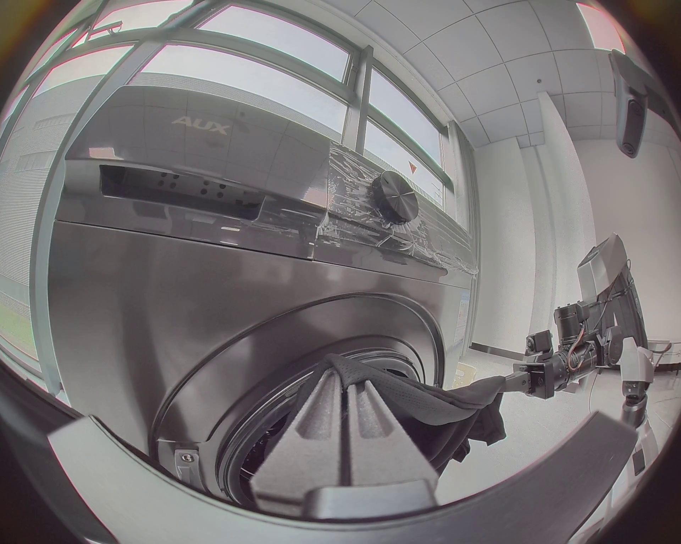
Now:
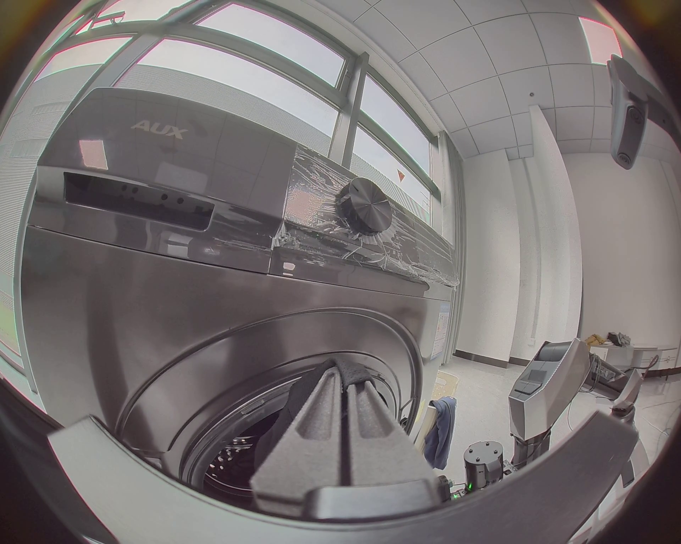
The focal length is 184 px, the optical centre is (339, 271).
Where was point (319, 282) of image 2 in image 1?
[357, 269]
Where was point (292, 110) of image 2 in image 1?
[301, 107]
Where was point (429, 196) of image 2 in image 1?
[441, 187]
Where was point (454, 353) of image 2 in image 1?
[470, 345]
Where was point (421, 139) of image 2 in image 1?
[431, 130]
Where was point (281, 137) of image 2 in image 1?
[315, 133]
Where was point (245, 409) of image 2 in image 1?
[287, 393]
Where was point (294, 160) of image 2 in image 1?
[329, 156]
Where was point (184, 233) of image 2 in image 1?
[233, 222]
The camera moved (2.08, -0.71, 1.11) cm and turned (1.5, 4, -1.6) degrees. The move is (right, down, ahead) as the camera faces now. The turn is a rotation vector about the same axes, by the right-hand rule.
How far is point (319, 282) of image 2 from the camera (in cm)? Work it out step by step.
Match in image 1: (357, 269)
Lens distortion: small
With the camera's turn undone = (357, 269) rotated by (-1.5, -4, 1.6) degrees = (344, 274)
Disparity in x = 344 - 319 = 25 px
Pixels from centre = 344 - 339 = 5 px
Depth = (focal length × move right - pixels from centre × move ahead) / disparity = (184 × 2.08 - 5 × 1.11) / 25 = (382.72 - 5.55) / 25 = 377.17 / 25 = 15.1 cm
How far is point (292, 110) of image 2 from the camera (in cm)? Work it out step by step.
Match in image 1: (301, 107)
Lens distortion: too large to triangulate
Depth ≈ 90.0 cm
